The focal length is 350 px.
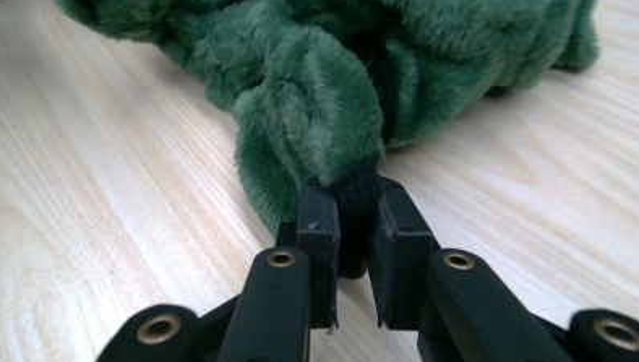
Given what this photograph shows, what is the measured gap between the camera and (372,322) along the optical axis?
118 millimetres

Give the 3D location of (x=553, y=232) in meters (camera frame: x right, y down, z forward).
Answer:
(0.086, 0.019, 0.131)

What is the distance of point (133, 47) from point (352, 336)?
199mm

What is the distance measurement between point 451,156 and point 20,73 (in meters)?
0.242

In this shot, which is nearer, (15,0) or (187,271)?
(187,271)

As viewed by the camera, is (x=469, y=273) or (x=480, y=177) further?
(x=480, y=177)

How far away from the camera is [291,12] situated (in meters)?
0.145

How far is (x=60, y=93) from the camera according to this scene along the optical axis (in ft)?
0.621

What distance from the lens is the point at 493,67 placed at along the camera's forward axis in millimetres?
136

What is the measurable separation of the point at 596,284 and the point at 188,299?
0.140 meters

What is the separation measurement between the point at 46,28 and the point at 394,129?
9.55 inches

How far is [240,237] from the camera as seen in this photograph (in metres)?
0.137

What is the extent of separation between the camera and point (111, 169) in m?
0.158

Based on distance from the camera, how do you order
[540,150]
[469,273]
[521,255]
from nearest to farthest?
[469,273], [521,255], [540,150]

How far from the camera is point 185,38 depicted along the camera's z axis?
162 mm

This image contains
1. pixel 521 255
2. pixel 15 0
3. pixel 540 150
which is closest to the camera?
pixel 521 255

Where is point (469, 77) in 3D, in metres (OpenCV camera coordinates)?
(0.057, -0.040, 0.134)

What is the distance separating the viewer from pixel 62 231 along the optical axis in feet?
0.469

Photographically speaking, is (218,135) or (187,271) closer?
(187,271)

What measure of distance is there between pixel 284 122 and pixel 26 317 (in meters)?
0.118

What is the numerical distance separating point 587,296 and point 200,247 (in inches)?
5.40

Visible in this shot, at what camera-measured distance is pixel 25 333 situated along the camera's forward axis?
0.122m

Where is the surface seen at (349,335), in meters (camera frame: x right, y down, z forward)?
(0.010, 0.051, 0.116)
